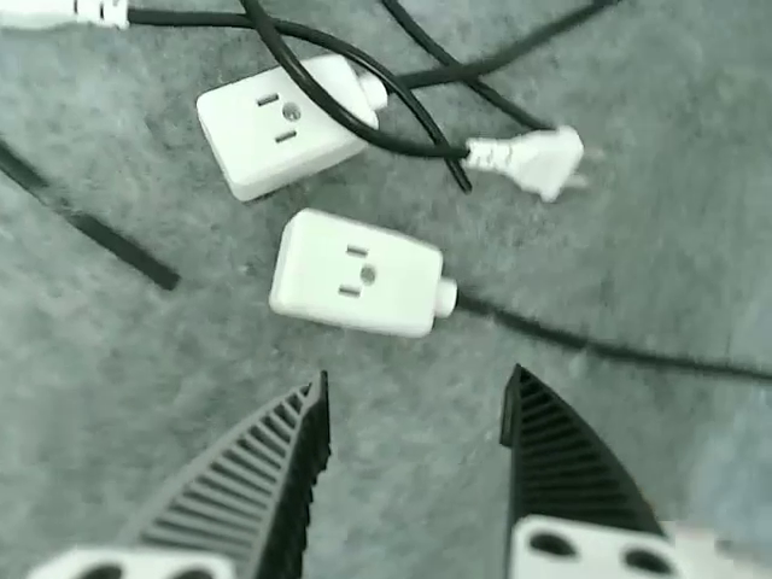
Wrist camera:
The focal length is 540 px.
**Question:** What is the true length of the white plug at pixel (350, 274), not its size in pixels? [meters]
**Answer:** 0.059 metres.

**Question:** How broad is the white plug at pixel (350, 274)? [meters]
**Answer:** 0.031 metres.

